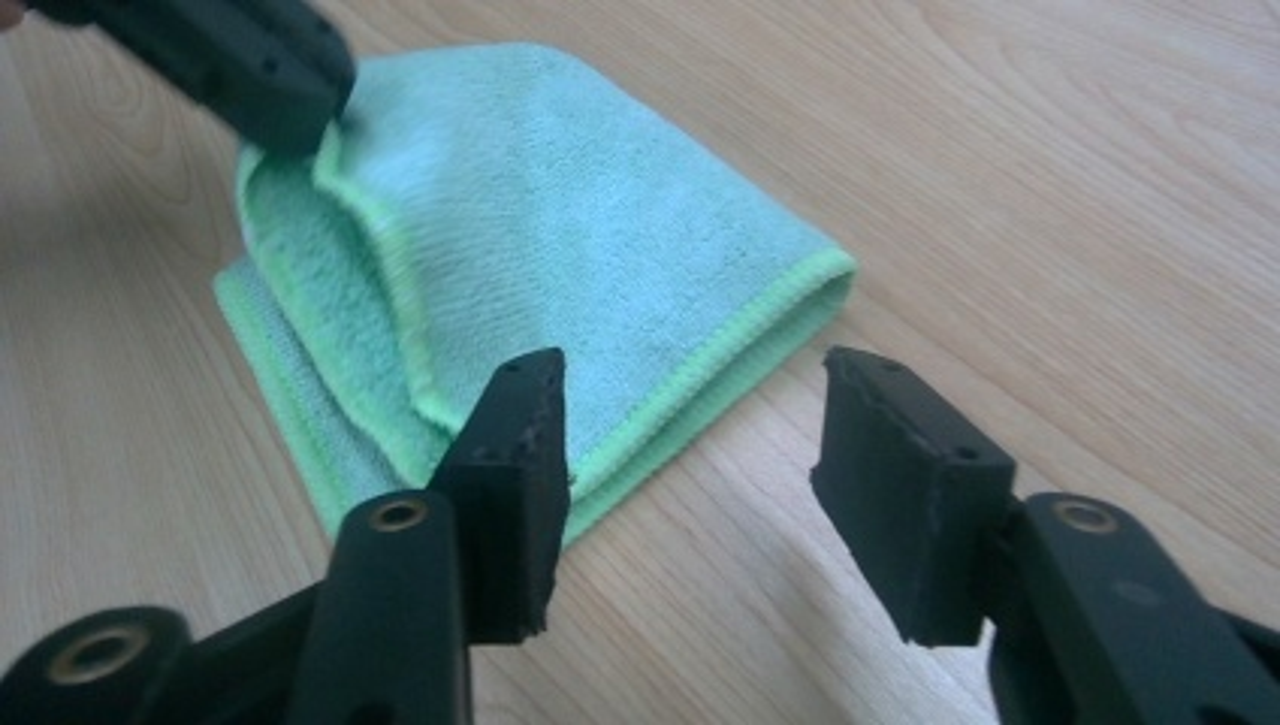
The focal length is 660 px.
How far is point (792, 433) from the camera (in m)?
0.152
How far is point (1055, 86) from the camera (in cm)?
19.4
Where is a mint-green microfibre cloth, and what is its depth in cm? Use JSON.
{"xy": [508, 219], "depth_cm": 17.2}
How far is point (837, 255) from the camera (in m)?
0.152
